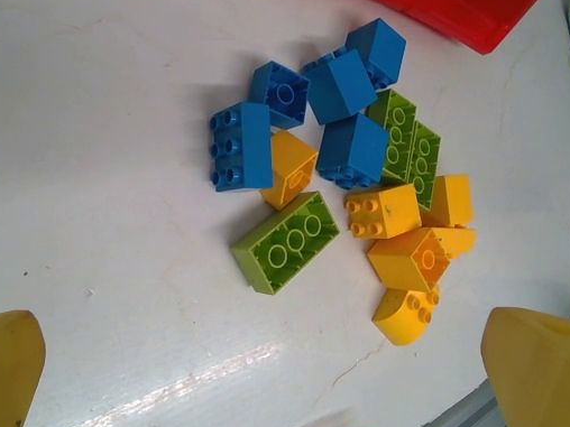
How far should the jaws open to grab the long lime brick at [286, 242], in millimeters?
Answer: Best guess: 36 mm.
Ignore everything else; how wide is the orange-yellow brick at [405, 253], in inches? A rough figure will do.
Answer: Something like 2 in.
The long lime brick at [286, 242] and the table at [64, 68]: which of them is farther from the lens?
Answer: I think the long lime brick.
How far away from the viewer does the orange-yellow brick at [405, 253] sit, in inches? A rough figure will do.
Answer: About 12 in from the camera.
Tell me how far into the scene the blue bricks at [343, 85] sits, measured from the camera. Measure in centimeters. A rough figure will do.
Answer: That's 29 cm.
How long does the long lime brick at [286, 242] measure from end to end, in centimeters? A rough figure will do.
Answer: I'd put the long lime brick at [286, 242] at 7 cm.
